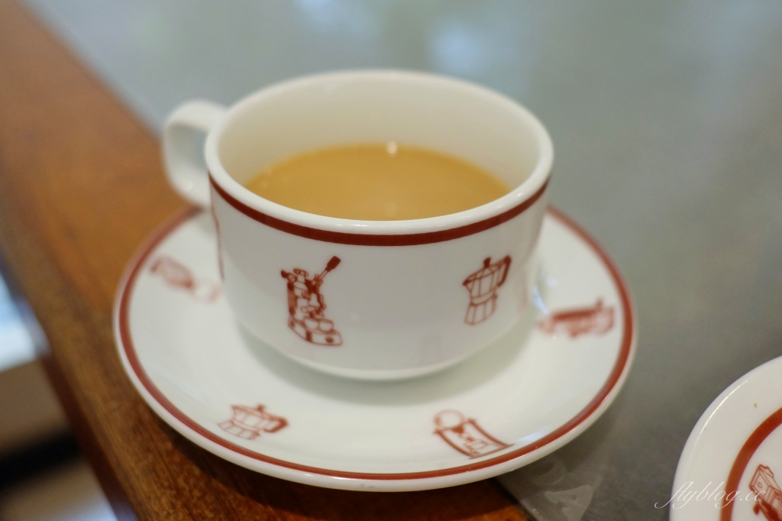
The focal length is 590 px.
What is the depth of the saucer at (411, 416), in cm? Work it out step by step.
Edges: (116, 348), (634, 348)
Actual size ≈ 16.0 cm
Size in the image = 634 − 116 = 518 px
Distance = focal length × actual size / size in the image = 590 × 16.0 / 518 = 18.2 cm
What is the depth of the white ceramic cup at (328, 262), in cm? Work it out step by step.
Edges: (164, 162), (552, 162)
Actual size ≈ 11.2 cm
Size in the image = 552 − 164 = 388 px
Distance = focal length × actual size / size in the image = 590 × 11.2 / 388 = 17.0 cm
